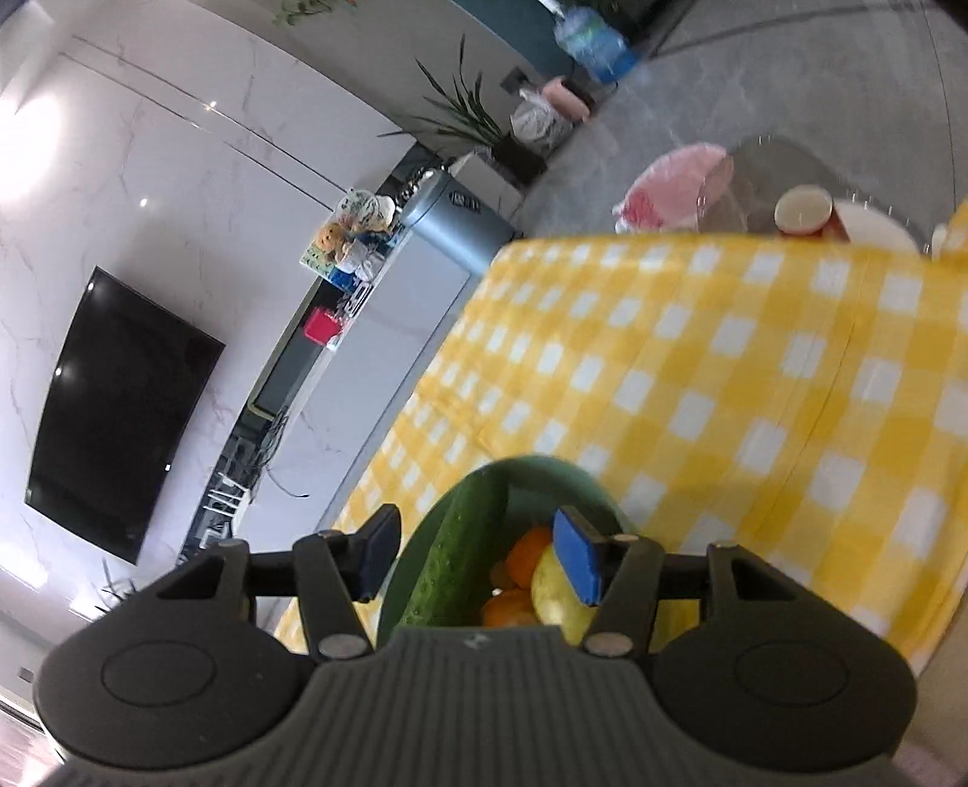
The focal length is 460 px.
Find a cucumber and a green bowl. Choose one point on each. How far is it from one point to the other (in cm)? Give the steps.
Cucumber: pixel (452, 588), depth ≈ 26.5 cm
Green bowl: pixel (542, 485), depth ≈ 26.6 cm
Gap across the image ≈ 8.5 cm
Depth gap = 26.6 - 26.5 = 0.1 cm
Distance = sqrt(gap across the image^2 + depth gap^2) = sqrt(8.5^2 + 0.1^2) = 8.5 cm
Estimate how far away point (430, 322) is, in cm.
179.7
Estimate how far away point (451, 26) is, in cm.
164.2
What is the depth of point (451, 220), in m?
1.483
